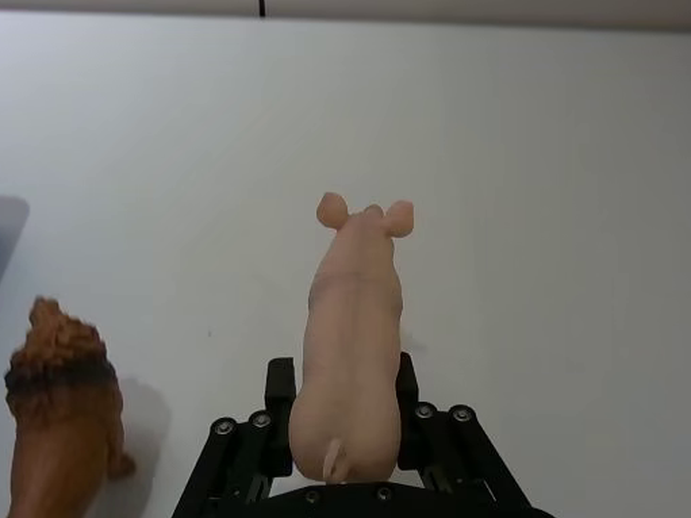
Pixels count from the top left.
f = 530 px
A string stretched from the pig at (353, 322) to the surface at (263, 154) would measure twenty centimetres.
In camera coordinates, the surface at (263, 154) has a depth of thirty-two centimetres.
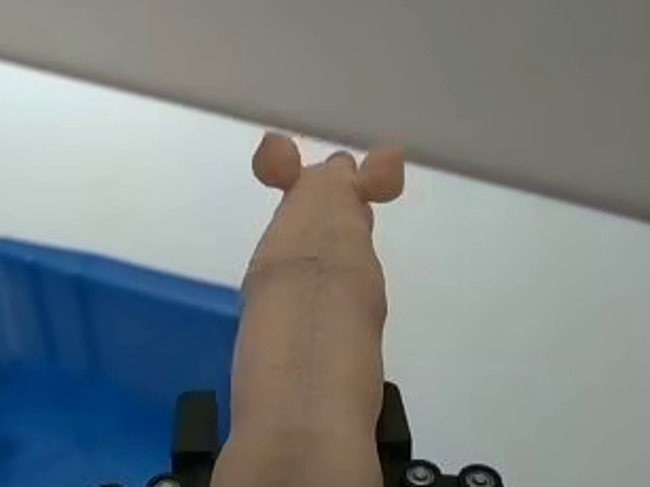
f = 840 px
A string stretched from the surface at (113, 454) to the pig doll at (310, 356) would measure twenty-four centimetres.
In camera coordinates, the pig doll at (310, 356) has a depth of fifteen centimetres.
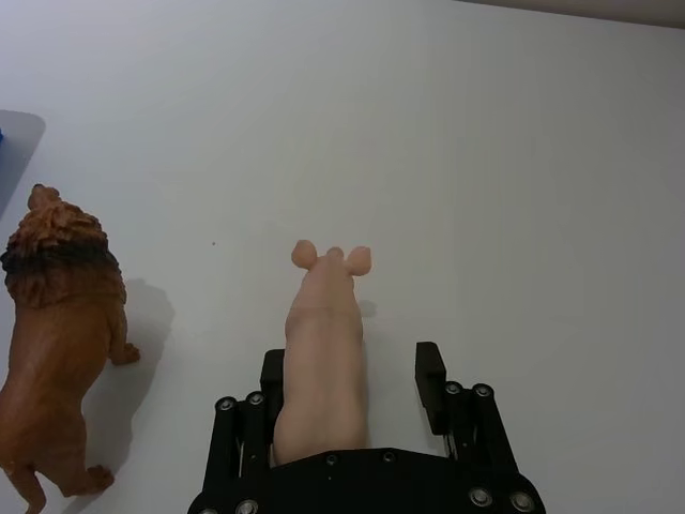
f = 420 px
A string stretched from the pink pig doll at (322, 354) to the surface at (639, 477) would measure fourteen centimetres.
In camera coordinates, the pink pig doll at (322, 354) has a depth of fifteen centimetres.
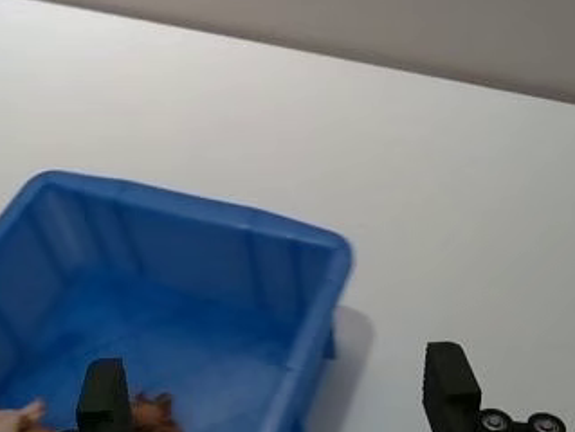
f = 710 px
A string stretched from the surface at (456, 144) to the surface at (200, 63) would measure twenty-one centimetres.
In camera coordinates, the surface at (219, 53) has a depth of fifty-six centimetres.
